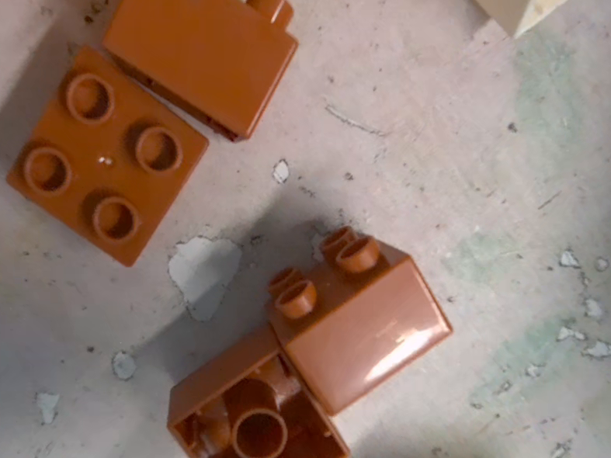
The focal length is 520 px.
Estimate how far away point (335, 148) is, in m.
0.131
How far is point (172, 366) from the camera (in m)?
0.140
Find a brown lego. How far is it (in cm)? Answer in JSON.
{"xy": [112, 153], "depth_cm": 11.0}
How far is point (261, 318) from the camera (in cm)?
13.9
